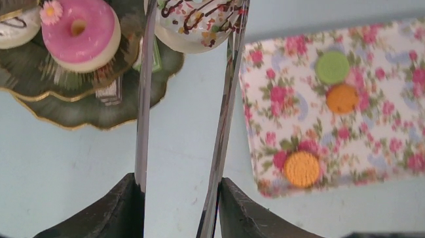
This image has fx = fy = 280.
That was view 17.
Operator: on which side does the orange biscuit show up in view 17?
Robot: right
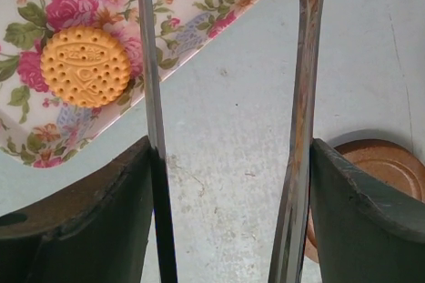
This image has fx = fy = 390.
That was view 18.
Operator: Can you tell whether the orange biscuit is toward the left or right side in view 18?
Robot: left
